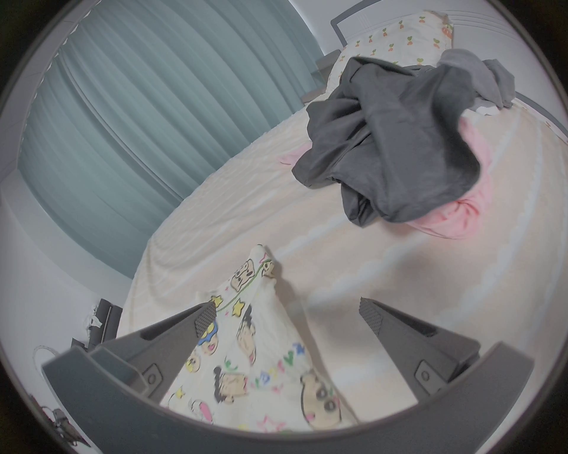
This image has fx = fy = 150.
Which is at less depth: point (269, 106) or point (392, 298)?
point (392, 298)

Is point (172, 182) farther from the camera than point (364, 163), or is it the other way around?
point (172, 182)

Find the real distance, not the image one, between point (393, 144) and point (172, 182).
147.7 centimetres

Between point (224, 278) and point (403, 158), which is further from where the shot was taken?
point (224, 278)

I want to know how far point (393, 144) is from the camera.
9.3 centimetres

